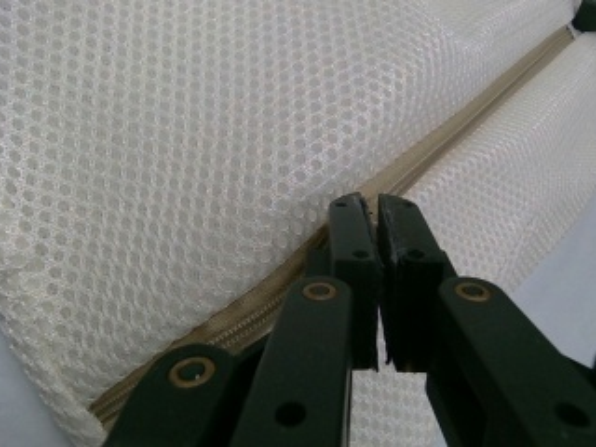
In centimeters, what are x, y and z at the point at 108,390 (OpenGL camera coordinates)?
(-4.3, -3.8, -9.6)

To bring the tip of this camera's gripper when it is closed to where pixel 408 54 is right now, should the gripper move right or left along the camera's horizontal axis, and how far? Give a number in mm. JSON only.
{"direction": "right", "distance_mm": 27}

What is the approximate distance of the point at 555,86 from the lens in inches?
9.05

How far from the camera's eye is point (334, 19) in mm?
158

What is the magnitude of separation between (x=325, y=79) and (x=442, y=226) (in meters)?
0.074

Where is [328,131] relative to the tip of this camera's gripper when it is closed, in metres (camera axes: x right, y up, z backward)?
(-0.008, 0.033, -0.025)

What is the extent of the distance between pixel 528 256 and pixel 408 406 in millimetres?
103

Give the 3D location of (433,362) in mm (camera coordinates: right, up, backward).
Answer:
(27, -28, -79)

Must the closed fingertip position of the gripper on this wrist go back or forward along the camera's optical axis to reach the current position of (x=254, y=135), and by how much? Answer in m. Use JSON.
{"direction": "forward", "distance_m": 0.024}

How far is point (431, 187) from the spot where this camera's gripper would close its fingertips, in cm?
6.4

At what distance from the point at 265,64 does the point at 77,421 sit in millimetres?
117

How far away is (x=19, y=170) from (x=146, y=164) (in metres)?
0.027

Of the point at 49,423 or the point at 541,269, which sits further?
the point at 541,269

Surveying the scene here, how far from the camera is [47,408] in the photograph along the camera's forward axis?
110 mm

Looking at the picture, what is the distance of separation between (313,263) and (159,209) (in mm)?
43

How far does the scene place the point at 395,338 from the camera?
0.083 m

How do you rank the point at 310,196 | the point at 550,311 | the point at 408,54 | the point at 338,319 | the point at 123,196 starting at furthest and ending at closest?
1. the point at 550,311
2. the point at 408,54
3. the point at 310,196
4. the point at 123,196
5. the point at 338,319

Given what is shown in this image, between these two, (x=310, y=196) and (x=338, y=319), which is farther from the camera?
(x=310, y=196)

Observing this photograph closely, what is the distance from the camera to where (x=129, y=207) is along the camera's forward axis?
0.104m

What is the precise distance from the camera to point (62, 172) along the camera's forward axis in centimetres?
10.0

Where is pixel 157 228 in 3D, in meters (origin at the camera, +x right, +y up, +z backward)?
(-0.035, -0.001, -0.105)

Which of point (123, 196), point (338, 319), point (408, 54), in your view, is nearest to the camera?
point (338, 319)

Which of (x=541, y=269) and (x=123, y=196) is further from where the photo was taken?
(x=541, y=269)

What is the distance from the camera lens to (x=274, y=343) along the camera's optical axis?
63 millimetres

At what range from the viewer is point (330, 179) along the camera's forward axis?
132 millimetres

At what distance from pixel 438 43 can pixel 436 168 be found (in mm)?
59

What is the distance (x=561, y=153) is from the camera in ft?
0.696
